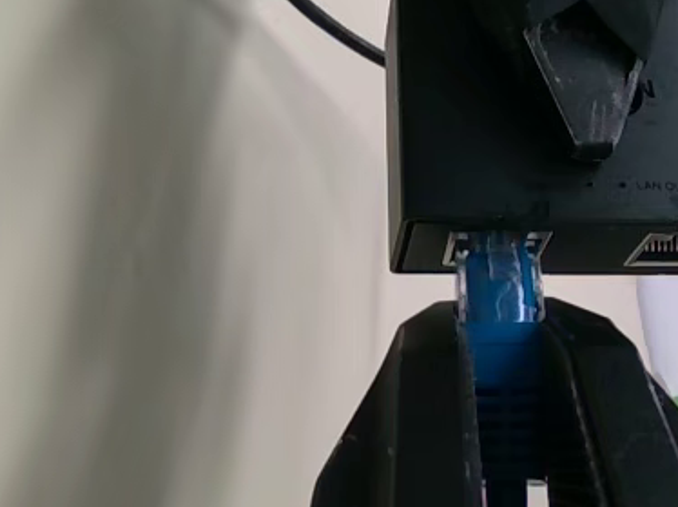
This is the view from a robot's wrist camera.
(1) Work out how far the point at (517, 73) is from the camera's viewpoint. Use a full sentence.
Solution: From the viewpoint of this photo, the point at (517, 73) is 9.6 cm away.
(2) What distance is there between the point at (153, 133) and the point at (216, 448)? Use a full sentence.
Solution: Measured in 3D, the distance from the point at (153, 133) to the point at (216, 448) is 8.1 cm.
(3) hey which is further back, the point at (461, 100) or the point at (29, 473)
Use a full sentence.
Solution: Depth comparison of the point at (461, 100) and the point at (29, 473): the farther is the point at (29, 473).
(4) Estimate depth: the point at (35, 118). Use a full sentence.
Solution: The camera is separated from the point at (35, 118) by 16.0 cm.
